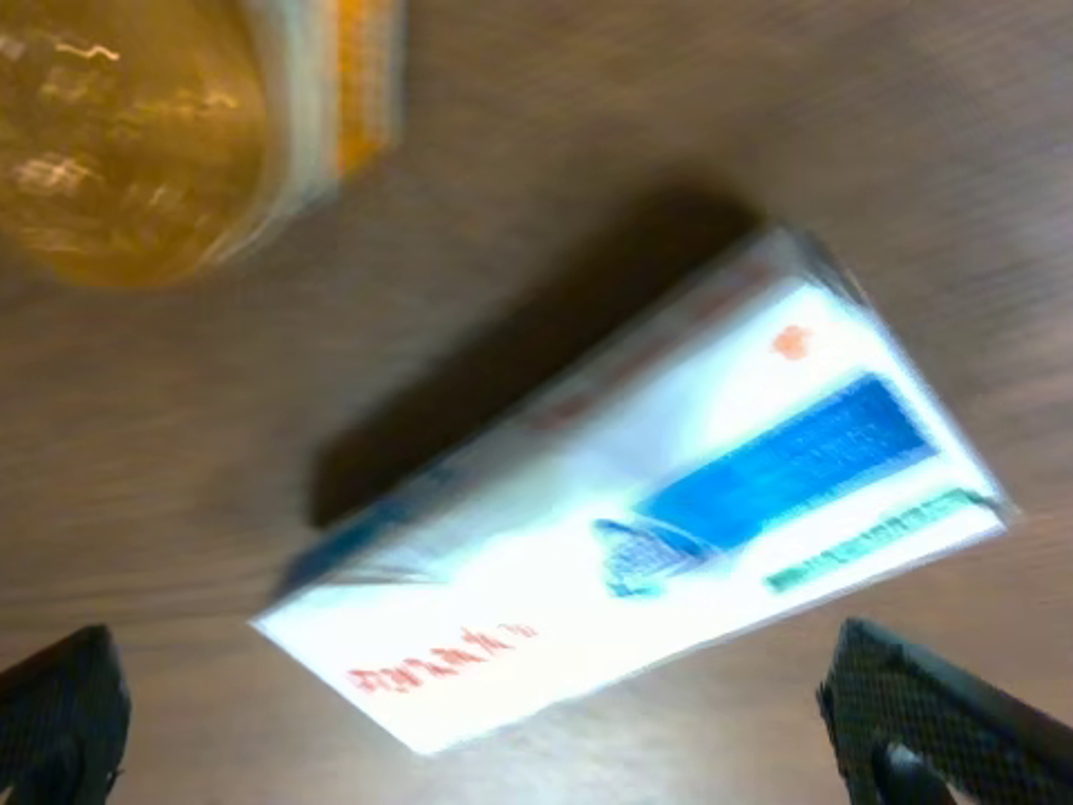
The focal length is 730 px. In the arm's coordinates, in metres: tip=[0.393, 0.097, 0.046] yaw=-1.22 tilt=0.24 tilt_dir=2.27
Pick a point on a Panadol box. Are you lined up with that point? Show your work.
Panadol box: at (736, 470)
Spot straight below the gripper: (513, 534)
Offset right in the image ≈ 0.032 m
Offset up in the image ≈ 0.017 m
Image right, in the arm's axes = (cos(yaw), sin(yaw)) = (cos(-1.22), sin(-1.22)) = (0.344, -0.939)
Image up, in the arm's axes = (-sin(yaw), cos(yaw)) = (0.939, 0.344)
Move = offset right × image right + offset up × image up = 0.032 × (0.344, -0.939) + 0.017 × (0.939, 0.344) = (0.027, -0.024) m
Goal = tip + move = (0.393, 0.097) + (0.027, -0.024) = (0.420, 0.073) m
Length of the move = √(0.027² + (-0.024)²) = 0.036 m
Lined up (within 0.02 m)? 0.036 ≥ 0.02, so no
